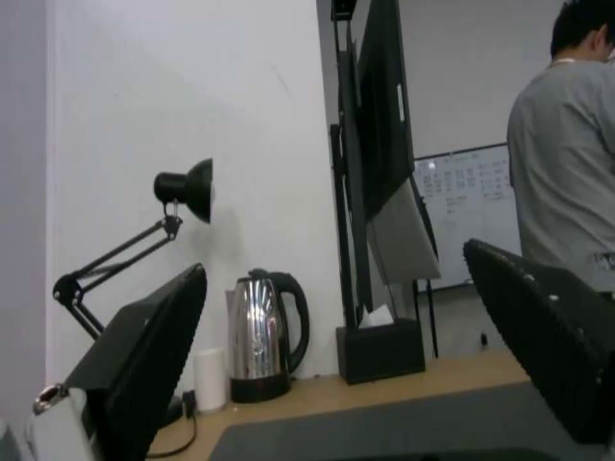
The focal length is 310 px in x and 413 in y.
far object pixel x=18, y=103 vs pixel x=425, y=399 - Pixel x=18, y=103
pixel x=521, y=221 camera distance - 124.5 cm
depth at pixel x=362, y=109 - 110.3 cm
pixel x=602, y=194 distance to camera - 101.6 cm
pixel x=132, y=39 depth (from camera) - 97.9 cm
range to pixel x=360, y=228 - 103.8 cm
